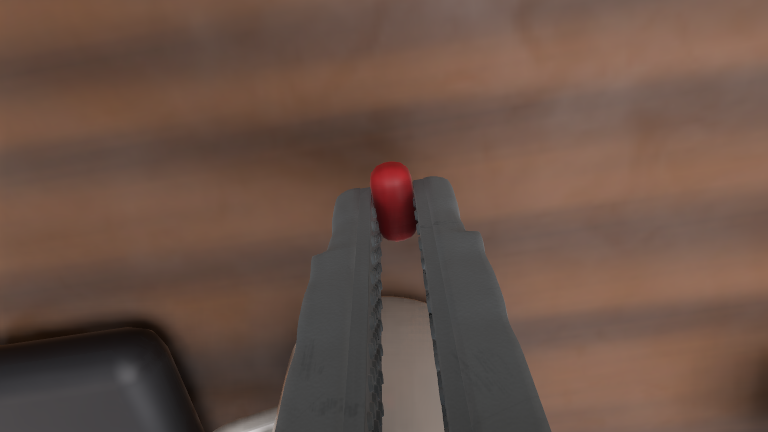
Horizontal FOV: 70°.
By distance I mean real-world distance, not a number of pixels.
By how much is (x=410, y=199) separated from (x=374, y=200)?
10 mm

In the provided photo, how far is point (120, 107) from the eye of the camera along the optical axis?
0.630 feet

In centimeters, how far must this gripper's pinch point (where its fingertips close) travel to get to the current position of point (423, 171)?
4.0

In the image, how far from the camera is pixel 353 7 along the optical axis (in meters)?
0.178

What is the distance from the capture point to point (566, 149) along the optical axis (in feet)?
0.660

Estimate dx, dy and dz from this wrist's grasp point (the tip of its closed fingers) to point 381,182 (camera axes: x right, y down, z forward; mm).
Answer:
(-4, -7, -16)

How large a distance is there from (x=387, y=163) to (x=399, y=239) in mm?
23

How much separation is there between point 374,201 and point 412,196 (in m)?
0.011

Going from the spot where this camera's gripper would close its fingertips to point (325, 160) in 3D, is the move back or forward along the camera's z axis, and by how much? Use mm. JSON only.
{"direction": "forward", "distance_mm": 34}

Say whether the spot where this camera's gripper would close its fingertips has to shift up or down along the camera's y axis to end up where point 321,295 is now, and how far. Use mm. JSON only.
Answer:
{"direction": "down", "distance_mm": 19}

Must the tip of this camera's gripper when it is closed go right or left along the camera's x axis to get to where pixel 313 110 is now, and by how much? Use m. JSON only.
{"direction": "left", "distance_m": 0.029}

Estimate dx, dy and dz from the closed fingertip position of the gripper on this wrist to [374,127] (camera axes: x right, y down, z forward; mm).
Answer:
(-7, -29, 28)

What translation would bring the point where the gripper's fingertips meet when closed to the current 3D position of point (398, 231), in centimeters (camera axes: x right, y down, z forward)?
(0.1, 0.7, -1.0)

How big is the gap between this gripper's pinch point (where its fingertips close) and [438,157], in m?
0.042

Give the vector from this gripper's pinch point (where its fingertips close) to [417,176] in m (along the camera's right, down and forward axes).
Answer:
(0.009, -0.012, 0.037)

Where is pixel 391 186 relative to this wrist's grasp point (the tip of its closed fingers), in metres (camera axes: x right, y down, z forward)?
(-0.002, -0.006, -0.016)

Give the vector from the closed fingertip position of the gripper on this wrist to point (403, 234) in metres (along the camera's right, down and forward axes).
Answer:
(0.002, 0.008, -0.009)

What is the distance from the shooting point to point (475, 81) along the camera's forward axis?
19.0 cm

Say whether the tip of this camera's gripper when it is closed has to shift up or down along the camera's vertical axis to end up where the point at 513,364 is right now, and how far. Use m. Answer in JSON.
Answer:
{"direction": "down", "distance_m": 0.026}

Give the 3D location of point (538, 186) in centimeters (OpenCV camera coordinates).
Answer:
(5.9, -1.1, 20.8)
